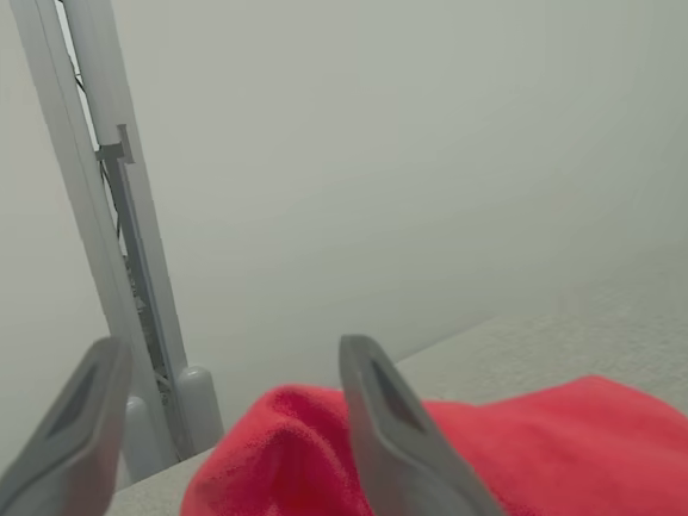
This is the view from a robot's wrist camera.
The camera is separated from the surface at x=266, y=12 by 21 inches.
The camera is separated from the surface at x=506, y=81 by 28 inches.
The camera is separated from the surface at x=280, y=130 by 23 inches.
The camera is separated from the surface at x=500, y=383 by 14 inches.
